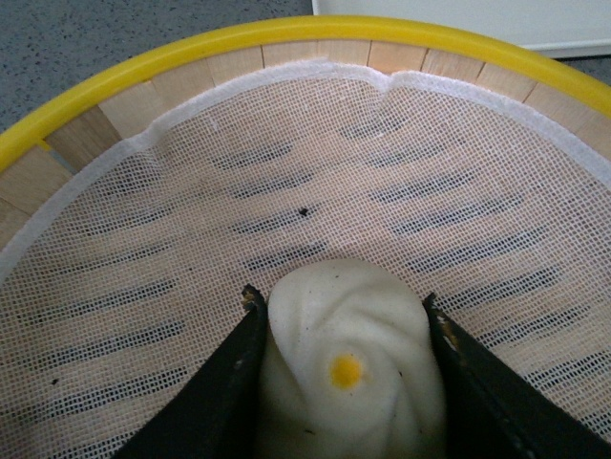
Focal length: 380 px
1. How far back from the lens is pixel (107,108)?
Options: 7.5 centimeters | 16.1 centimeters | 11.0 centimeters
11.0 centimeters
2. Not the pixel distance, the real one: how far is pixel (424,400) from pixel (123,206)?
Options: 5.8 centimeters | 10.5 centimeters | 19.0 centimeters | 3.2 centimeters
10.5 centimeters
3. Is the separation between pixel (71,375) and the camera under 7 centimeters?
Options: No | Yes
No
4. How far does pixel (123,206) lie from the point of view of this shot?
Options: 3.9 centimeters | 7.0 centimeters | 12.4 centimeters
12.4 centimeters
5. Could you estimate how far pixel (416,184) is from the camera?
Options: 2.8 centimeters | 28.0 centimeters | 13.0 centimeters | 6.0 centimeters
13.0 centimeters
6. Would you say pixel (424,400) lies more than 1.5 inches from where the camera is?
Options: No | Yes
Yes
